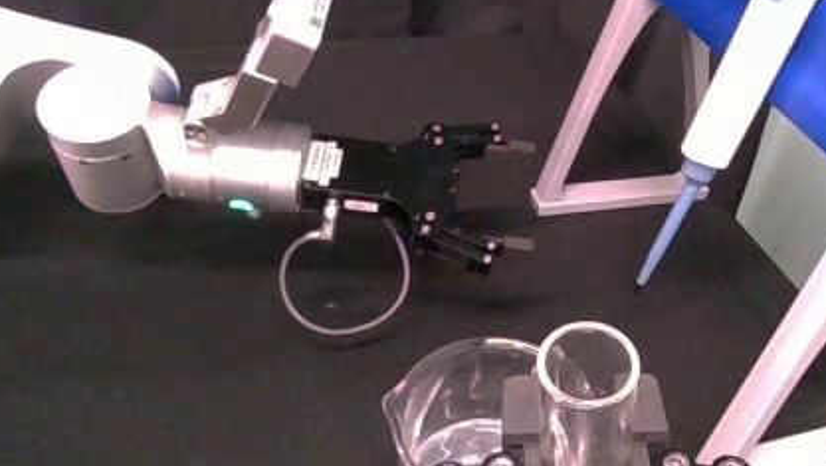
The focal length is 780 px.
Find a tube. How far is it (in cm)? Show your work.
Location: (587, 365)
Edge pixels: (541, 440), (630, 440)
Size in pixels = 630 − 541 = 89 px
Actual size ≈ 1.6 cm
Distance = focal length × actual size / size in pixels = 780 × 1.6 / 89 = 14.0 cm
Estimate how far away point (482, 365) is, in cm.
38.5
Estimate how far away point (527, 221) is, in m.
0.662
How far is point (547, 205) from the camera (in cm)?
66.7
